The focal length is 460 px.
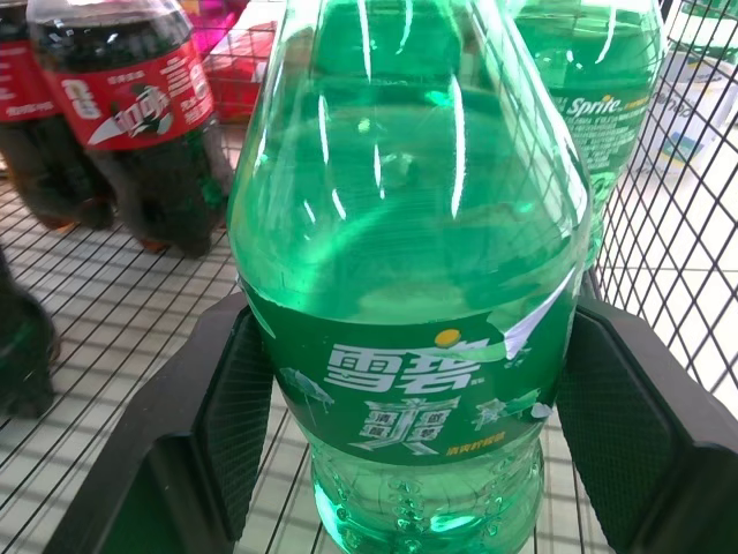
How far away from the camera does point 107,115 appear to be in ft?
0.61

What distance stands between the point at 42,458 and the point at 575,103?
22.6 cm

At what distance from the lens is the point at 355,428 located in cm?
7.2

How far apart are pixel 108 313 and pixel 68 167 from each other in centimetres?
8.2

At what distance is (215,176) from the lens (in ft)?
0.78

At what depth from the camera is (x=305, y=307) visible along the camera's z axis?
2.41 inches

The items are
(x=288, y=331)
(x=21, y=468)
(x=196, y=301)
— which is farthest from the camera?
(x=196, y=301)

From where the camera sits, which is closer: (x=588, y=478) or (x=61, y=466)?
(x=588, y=478)

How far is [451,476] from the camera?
0.267ft

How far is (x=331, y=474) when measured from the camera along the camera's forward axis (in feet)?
0.31

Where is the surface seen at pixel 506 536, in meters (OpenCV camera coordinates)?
(0.032, 0.059, 0.102)

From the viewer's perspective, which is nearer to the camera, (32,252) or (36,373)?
(36,373)

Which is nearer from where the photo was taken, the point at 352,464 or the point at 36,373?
the point at 352,464

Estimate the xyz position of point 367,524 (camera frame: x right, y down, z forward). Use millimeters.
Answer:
(0, 53, 97)

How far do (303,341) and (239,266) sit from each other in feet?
0.05

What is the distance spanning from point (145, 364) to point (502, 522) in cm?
17.1

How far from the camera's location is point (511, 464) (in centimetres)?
8.7

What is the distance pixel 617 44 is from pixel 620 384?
11.2 cm

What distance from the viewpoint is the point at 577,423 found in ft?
0.27

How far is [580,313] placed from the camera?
0.08 meters

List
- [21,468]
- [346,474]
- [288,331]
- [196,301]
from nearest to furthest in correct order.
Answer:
1. [288,331]
2. [346,474]
3. [21,468]
4. [196,301]

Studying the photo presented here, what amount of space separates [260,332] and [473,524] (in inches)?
2.44

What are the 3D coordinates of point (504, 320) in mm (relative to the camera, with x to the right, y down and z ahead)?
(18, 6, 60)
